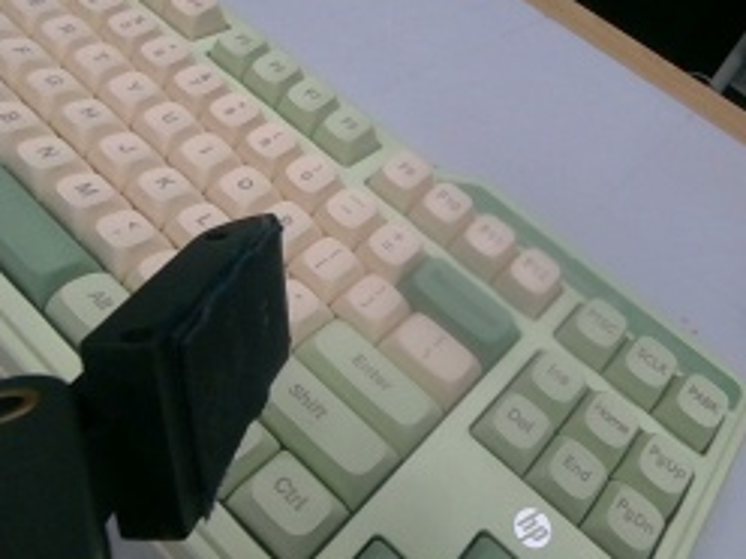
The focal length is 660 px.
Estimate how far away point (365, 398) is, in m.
0.172
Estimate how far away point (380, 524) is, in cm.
15.8
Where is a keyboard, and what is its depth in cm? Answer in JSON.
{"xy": [488, 449], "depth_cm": 18.0}
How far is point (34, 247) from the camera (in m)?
0.172
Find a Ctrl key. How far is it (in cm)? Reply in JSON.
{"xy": [281, 503], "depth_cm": 14.8}
